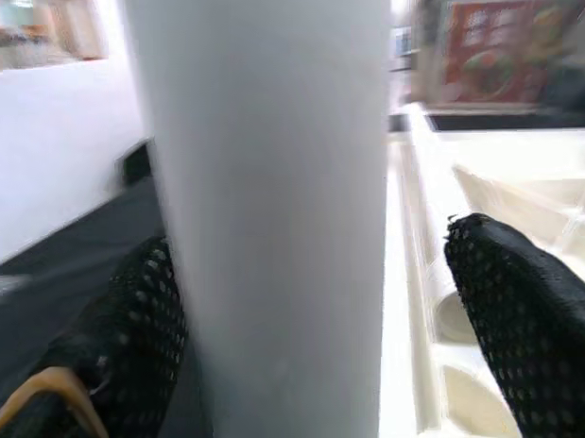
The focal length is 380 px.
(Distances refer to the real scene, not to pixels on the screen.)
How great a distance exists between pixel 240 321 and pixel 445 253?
0.057 meters

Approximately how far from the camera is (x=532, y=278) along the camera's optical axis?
6.6 cm

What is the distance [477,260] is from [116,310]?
0.070 meters

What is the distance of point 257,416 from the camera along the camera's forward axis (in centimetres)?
7.0

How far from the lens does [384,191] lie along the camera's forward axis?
0.203 ft

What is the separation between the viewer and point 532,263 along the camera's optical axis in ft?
0.224

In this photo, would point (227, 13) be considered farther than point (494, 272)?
No

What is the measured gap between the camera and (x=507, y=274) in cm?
7.0

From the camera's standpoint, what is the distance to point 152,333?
6.8 centimetres

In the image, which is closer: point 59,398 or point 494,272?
point 59,398

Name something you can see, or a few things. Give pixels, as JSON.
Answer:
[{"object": "leg", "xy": [270, 201]}]

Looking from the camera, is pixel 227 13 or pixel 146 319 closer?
pixel 227 13

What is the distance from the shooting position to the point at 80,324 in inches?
2.43

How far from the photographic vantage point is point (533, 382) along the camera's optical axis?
2.50 inches

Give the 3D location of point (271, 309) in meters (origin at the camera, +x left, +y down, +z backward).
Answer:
(0.003, 0.014, -0.059)

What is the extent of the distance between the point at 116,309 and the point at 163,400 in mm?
20

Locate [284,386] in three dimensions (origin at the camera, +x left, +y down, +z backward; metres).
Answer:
(0.001, 0.030, -0.069)

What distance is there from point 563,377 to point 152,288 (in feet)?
0.224
